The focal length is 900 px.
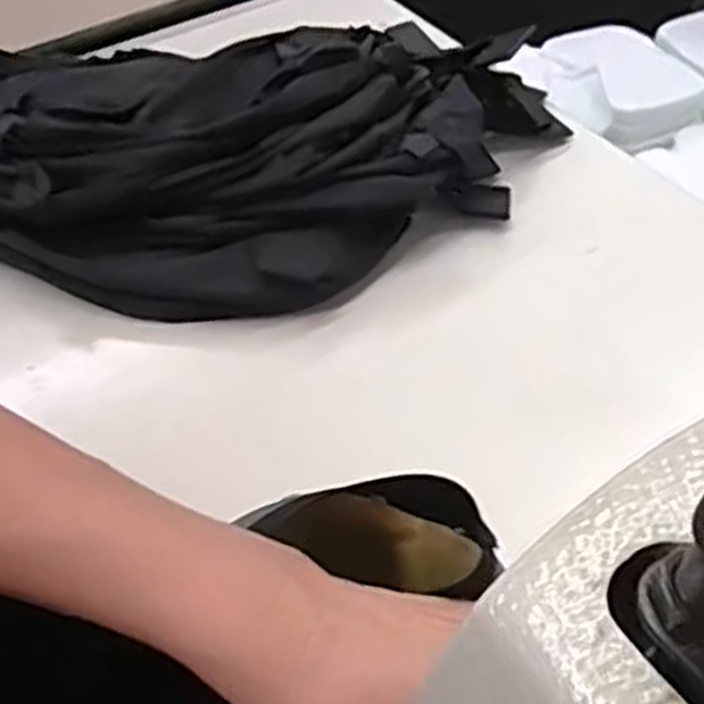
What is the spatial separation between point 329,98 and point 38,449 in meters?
0.280

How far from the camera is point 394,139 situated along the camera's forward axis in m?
0.473

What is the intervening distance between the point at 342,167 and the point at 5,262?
0.588 feet

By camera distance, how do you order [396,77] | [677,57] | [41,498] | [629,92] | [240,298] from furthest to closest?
[677,57] > [629,92] > [396,77] > [240,298] > [41,498]

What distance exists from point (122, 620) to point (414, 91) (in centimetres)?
35.7

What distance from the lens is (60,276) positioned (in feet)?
1.499

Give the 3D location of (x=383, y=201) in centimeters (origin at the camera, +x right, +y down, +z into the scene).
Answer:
(1.6, -7.4, 45.9)

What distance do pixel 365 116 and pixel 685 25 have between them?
73.4cm

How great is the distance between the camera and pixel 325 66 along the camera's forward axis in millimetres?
485

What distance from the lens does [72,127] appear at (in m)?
0.461

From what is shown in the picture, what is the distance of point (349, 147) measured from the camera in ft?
1.537

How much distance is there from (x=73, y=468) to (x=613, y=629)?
0.637 feet

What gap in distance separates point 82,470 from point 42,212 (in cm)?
22.4

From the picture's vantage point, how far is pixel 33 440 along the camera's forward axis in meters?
0.261

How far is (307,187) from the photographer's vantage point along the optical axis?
1.499ft

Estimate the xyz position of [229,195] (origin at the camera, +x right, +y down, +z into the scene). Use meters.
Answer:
(-0.061, -0.077, 0.456)

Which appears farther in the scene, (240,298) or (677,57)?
(677,57)

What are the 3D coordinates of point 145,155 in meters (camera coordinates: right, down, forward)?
(-0.102, -0.096, 0.454)

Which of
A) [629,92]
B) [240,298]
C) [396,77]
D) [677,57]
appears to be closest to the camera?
[240,298]

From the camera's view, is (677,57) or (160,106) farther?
(677,57)

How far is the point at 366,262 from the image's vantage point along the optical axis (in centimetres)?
44.5

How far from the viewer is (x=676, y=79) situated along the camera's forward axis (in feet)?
3.204
